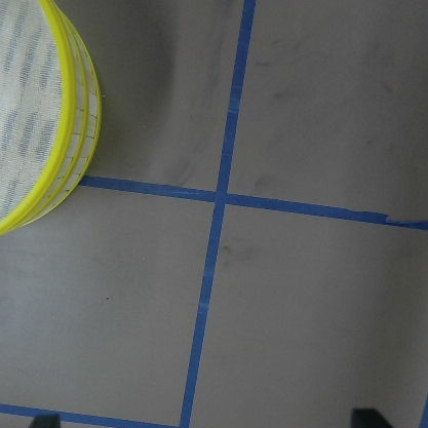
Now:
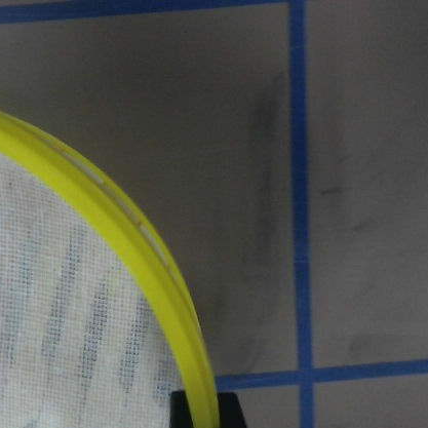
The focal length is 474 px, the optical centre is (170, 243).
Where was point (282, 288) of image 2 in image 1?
[216, 129]
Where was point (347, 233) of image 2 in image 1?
[269, 97]
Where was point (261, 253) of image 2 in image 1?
[205, 99]
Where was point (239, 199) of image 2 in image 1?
[197, 57]
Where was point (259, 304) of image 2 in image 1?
[197, 137]
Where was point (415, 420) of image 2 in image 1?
[292, 247]
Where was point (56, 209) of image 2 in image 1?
out of view
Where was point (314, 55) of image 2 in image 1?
out of view
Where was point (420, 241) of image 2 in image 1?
[320, 114]
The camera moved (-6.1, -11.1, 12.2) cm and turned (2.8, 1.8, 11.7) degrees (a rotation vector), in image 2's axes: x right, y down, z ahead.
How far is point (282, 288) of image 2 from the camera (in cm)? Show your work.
Match in image 1: (216, 129)
Lens distortion: small
Corrected for the turn = (216, 129) rotated by (-2.8, -1.8, -11.7) degrees = (179, 148)
Parallax in y = 148 - 288 = -140 px
Pixels from centre = 148 - 243 = -95 px
Depth = (focal length * move down - pixels from centre * move ahead) / parallax = (474 * (-11.1) - (-95) * 12.2) / (-140) = (-5261.4 - (-1159)) / (-140) = -4102.4 / (-140) = 29.3 cm
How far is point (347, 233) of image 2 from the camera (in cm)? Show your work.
Match in image 1: (269, 97)
Lens distortion: small
Corrected for the turn = (269, 97) rotated by (-2.8, -1.8, -11.7) degrees = (224, 107)
Parallax in y = 107 - 233 = -126 px
Pixels from centre = 107 - 243 = -136 px
Depth = (focal length * move down - pixels from centre * move ahead) / parallax = (474 * (-11.1) - (-136) * 12.2) / (-126) = (-5261.4 - (-1659.2)) / (-126) = -3602.2 / (-126) = 28.6 cm
